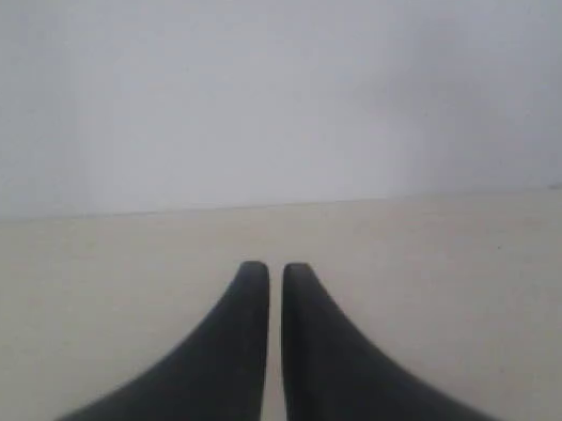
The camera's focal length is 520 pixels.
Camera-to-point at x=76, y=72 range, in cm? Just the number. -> 60
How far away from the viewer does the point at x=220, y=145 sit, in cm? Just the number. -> 65
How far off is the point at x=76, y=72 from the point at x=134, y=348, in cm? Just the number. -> 33
